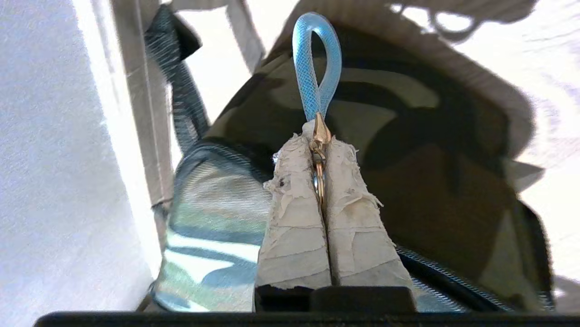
1. Which one is closer up, pixel (35, 47) or pixel (81, 93)?
Pixel (35, 47)
2. Which of pixel (50, 258) or pixel (535, 142) is the shorter distance from the camera?
Pixel (535, 142)
3. distance camera pixel (282, 34)
(in metres) A rough figure will do.
0.25 m
4. Of the two, pixel (49, 54) and pixel (81, 121), which is closest to the camera?
Pixel (49, 54)
